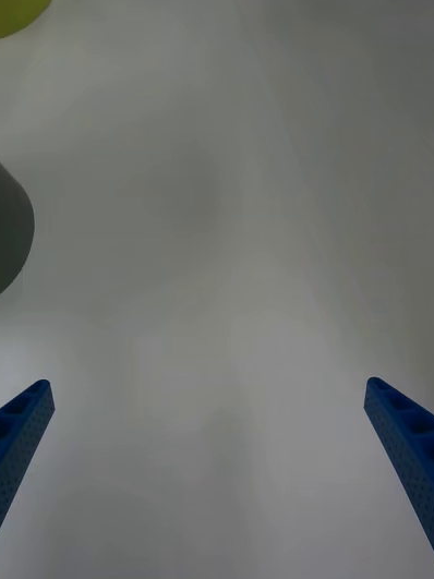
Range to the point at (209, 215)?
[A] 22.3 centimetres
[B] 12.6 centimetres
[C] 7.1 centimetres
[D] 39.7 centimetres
D
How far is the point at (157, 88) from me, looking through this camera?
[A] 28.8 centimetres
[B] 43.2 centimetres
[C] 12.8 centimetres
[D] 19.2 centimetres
B
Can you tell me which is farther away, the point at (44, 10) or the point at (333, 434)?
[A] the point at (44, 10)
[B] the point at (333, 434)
A
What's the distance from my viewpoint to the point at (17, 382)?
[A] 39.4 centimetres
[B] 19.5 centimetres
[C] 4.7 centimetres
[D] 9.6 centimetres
A
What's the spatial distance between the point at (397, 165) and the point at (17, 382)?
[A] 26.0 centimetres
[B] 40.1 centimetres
B
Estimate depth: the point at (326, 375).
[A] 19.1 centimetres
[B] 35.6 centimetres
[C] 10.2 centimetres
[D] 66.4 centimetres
B
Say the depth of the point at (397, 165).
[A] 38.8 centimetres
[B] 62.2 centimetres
A
